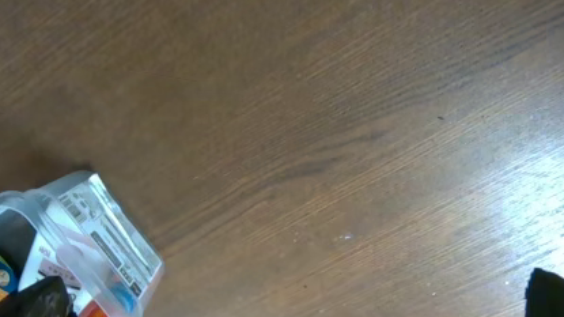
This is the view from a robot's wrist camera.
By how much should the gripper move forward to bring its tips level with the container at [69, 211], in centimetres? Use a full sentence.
The along-axis distance from the fingertips to the container at [69, 211] works out to 17.9cm.
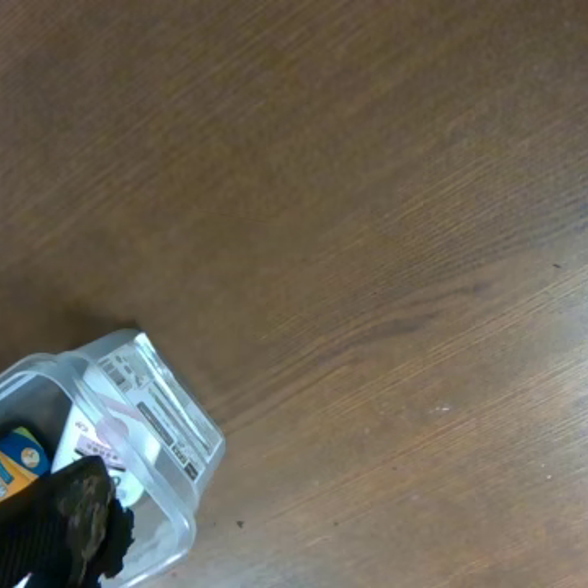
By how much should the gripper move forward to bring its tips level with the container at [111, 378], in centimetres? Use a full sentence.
The along-axis distance from the fingertips to the container at [111, 378] works out to 17.9cm.
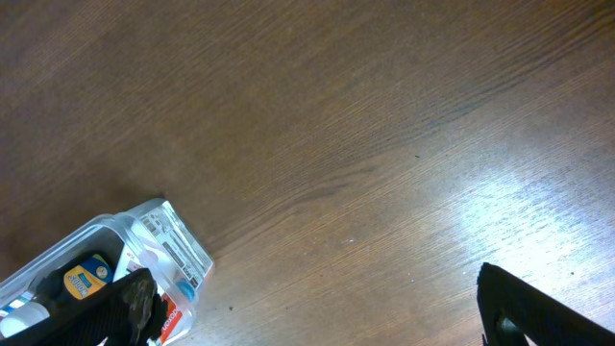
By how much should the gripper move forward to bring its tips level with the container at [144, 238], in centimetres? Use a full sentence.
The along-axis distance from the fingertips to the container at [144, 238] works out to 16.1cm.
